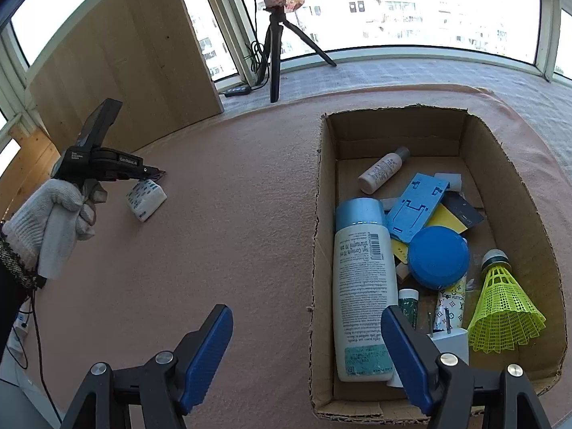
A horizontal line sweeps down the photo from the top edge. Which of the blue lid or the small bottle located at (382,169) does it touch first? The small bottle
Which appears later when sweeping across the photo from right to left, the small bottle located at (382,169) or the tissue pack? The tissue pack
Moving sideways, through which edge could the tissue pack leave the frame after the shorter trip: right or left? Left
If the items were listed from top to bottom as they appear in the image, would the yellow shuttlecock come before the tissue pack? No
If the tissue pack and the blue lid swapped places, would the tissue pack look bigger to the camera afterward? Yes
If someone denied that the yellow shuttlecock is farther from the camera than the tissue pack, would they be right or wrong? Right
